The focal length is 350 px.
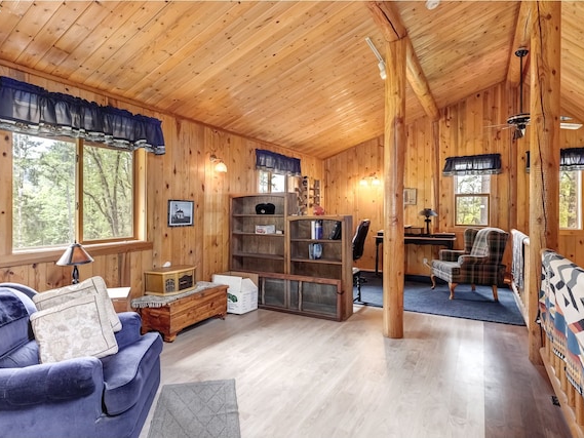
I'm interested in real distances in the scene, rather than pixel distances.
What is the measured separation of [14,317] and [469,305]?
16.5 feet

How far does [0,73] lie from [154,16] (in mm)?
1301

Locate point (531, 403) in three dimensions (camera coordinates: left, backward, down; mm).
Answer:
(-1611, -2387, 1246)

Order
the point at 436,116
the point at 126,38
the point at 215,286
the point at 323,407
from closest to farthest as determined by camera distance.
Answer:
the point at 323,407
the point at 126,38
the point at 215,286
the point at 436,116

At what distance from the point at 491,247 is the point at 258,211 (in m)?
3.44

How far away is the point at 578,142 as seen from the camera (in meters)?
5.95

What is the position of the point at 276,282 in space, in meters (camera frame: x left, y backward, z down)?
(0.21, -4.65, 0.85)

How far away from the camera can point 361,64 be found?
4.44 m

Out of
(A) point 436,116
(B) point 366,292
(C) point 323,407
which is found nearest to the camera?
(C) point 323,407

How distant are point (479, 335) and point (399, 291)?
95 cm

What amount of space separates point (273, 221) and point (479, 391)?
3170 mm

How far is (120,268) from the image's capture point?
11.8 feet

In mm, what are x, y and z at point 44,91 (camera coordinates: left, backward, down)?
(2103, -2888, -1081)

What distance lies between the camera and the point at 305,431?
80.6 inches

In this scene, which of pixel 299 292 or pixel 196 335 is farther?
pixel 299 292

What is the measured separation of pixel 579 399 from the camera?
1.71 metres

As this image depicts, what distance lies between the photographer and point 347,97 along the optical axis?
17.3ft

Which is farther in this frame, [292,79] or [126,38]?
[292,79]

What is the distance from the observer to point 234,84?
4.03 m

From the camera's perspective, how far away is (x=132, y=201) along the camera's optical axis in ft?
12.7

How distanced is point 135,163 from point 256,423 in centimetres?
302

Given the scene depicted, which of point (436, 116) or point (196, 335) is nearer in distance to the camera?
point (196, 335)

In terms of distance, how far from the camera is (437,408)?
7.55 ft
